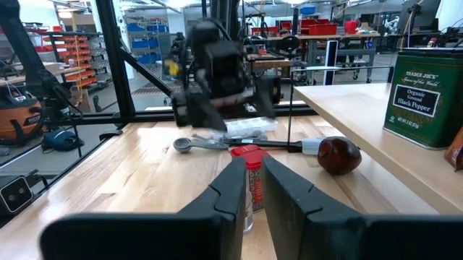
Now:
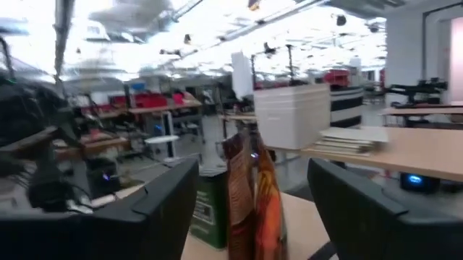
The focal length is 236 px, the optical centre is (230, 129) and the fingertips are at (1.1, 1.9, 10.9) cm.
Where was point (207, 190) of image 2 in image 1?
[440, 71]
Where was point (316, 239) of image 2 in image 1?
out of view
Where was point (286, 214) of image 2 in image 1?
out of view
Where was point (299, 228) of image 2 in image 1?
out of view
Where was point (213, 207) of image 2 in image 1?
[444, 94]
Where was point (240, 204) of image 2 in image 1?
out of view
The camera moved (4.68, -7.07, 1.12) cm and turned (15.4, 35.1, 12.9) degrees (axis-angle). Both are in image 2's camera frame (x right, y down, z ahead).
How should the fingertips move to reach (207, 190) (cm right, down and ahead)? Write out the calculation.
Same point in image 1: (440, 71)
Lens distortion: small
Corrected for the turn = (440, 71) rotated by (-15.4, -35.1, -12.9) degrees = (248, 123)
Parallax in y = 123 − 190 = -67 px
Pixels from centre = 123 − 129 = -6 px
Depth = (focal length × move down − pixels from centre × move ahead) / parallax = (236 × (-7.07) − (-6) × 1.12) / (-67) = (-1668.52 − (-6.72)) / (-67) = -1661.8 / (-67) = 24.8 cm
Right of the camera = (x − centre x) × depth / focal length = (207 − 230) × 24.8 / 236 = -2.4 cm
Down from the camera = (y − centre y) × depth / focal length = (190 − 129) × 24.8 / 236 = 6.4 cm
From the fingertips = (right, down, depth) − fingertips = (-2.4, 6.4, 24.8) − (1.1, 1.9, 10.9) = (-3.5, 4.5, 13.9) cm
Is that point where the fingertips would close? no
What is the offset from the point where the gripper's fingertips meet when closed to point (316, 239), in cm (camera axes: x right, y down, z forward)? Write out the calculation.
Same point in image 1: out of view, so can't triangulate
Estimated depth ≈ 24.9 cm
Right of the camera ≈ 9.2 cm
Down from the camera ≈ 11.7 cm
From the fingertips = (right, down, depth) − fingertips = (9.2, 11.7, 24.9) − (1.1, 1.9, 10.9) = (8.1, 9.8, 14.0) cm
Is that point where the fingertips would close? no
